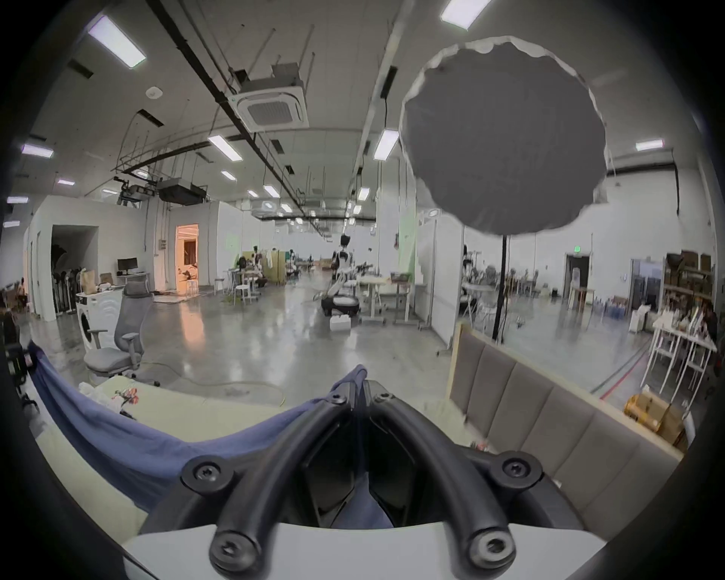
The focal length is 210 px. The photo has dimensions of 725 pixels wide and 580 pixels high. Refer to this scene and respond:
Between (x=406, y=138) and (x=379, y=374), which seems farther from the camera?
(x=379, y=374)

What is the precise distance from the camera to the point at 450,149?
2.085 feet

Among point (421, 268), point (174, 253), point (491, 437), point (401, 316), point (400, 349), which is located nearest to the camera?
point (491, 437)

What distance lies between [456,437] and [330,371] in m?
1.549

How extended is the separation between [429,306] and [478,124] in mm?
2792

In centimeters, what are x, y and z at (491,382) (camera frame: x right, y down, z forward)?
(42.5, 30.5, 59.2)

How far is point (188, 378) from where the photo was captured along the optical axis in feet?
5.144

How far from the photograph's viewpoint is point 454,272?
2324 mm

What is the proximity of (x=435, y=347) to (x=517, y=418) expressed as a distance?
85.01 inches

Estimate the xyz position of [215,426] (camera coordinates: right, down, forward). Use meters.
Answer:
(-0.578, 0.535, 0.599)

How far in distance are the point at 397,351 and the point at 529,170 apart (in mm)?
2223

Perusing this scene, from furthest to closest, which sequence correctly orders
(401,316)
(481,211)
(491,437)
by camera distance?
(401,316), (481,211), (491,437)

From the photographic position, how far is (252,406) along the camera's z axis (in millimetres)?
771

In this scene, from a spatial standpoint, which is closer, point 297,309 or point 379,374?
point 379,374

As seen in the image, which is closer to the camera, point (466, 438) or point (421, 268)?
point (466, 438)

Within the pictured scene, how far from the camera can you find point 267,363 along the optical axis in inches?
80.86

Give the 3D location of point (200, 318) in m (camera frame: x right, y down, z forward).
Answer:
(-2.957, 0.508, 3.161)

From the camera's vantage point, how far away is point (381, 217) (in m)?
5.420

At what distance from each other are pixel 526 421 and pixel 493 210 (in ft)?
2.567

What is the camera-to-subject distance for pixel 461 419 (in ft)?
2.292

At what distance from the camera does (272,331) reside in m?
2.880

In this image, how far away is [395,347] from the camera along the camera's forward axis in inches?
100.22

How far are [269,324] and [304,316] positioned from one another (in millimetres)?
654
